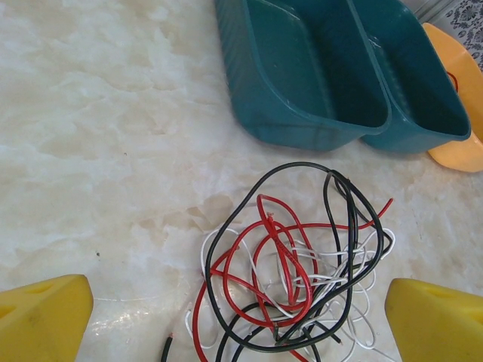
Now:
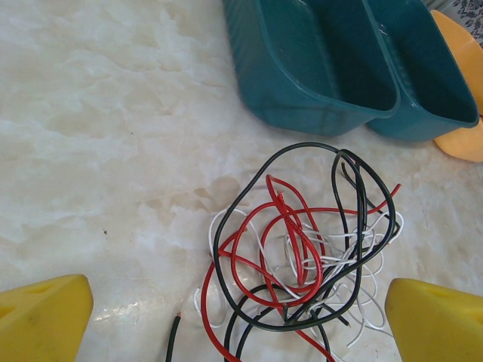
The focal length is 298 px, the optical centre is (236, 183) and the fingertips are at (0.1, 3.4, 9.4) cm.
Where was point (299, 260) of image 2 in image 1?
[290, 279]
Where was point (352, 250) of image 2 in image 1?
[344, 268]
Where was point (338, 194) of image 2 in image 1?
[330, 211]
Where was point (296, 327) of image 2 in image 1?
[287, 348]
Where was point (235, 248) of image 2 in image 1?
[227, 267]
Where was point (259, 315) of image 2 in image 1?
[250, 335]
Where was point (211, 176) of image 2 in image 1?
[204, 195]
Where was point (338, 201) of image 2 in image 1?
[330, 218]
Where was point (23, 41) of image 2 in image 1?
[19, 64]
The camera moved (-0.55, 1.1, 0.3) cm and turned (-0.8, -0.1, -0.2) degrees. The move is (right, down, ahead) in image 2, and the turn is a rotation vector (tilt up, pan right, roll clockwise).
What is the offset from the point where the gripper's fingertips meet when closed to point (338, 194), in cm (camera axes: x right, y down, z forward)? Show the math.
Same point in image 1: (330, 211)
Lens distortion: small, but the shift is too small to rely on once the turn is undone
Estimated depth ≈ 27.0 cm
Right of the camera = (x - centre x) * depth / focal length = (338 - 236) * 27.0 / 298 = 9.2 cm
Down from the camera = (y - centre y) * depth / focal length = (194 - 183) * 27.0 / 298 = 1.0 cm
From the fingertips = (right, down, depth) - fingertips = (9.2, 1.0, 27.0) - (0.1, 3.4, 9.4) = (9.1, -2.4, 17.6) cm
Is that point where the fingertips would close? no
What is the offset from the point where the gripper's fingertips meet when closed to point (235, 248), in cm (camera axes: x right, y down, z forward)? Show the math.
Same point in image 1: (227, 267)
Lens distortion: small
Without the rotation = (227, 267) rotated by (0.8, 0.1, 0.2) degrees = (227, 262)
Parallax in y = 262 - 248 = 14 px
Pixels from centre = 262 - 183 = 79 px
Depth = (focal length * move down - pixels from centre * move ahead) / parallax = (298 * 1.1 - 79 * 0.3) / 14 = (327.8 - 23.7) / 14 = 304.1 / 14 = 21.7 cm
Right of the camera = (x - centre x) * depth / focal length = (235 - 236) * 21.7 / 298 = -0.1 cm
Down from the camera = (y - centre y) * depth / focal length = (248 - 183) * 21.7 / 298 = 4.7 cm
From the fingertips = (right, down, depth) - fingertips = (-0.1, 4.7, 21.7) - (0.1, 3.4, 9.4) = (-0.2, 1.3, 12.3) cm
Is that point where the fingertips would close? no
